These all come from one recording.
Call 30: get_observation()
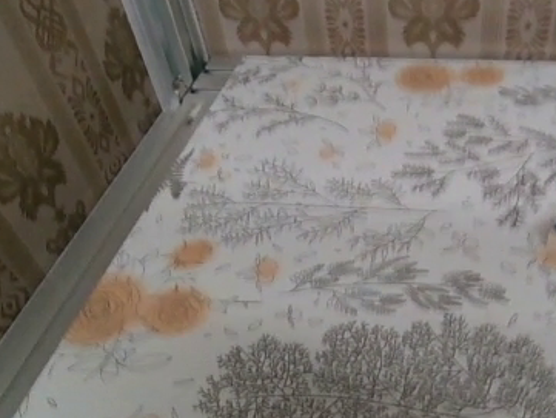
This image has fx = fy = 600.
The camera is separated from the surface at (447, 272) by 0.295 m.
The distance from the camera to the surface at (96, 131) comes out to 0.462 m.
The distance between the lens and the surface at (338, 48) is 0.500 m.
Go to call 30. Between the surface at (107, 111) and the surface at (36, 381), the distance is 0.236 m.
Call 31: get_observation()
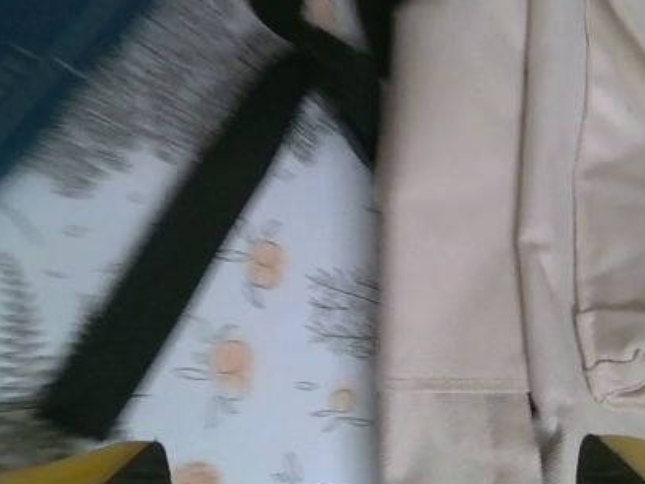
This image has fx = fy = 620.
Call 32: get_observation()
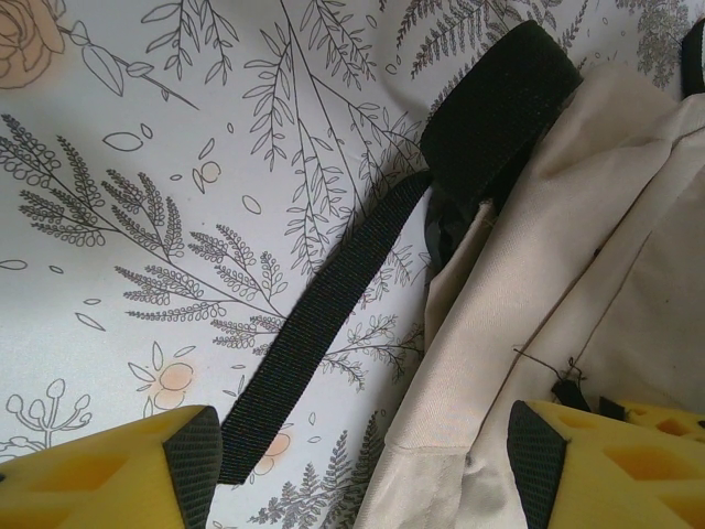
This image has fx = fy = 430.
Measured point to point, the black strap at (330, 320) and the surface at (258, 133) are 0.076 m apart.
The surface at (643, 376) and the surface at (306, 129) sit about 0.193 m from each other.
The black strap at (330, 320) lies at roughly 0.170 m from the camera.
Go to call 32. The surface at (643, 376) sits 0.204 m from the camera.
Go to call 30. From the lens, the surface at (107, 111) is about 0.473 m away.
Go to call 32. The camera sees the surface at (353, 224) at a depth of 0.162 m.
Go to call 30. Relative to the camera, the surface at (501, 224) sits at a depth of 0.311 m.
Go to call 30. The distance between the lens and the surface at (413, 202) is 0.336 m.
